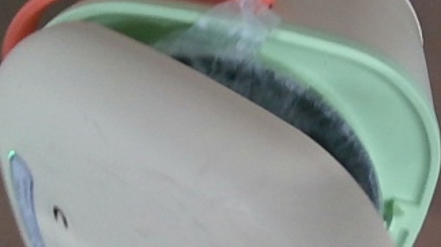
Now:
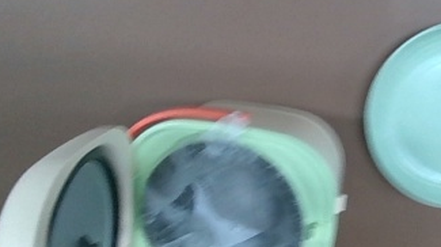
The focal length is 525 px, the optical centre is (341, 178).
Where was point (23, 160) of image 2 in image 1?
out of view
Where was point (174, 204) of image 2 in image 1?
hidden
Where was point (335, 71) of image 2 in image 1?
out of view
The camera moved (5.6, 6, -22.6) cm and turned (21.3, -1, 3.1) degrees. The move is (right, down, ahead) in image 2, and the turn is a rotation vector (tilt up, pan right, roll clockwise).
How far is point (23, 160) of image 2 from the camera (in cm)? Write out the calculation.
In image 1: out of view, so can't triangulate
Depth ≈ 63.2 cm
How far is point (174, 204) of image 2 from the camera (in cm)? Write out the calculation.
In image 1: hidden, so can't triangulate
Depth ≈ 43.1 cm
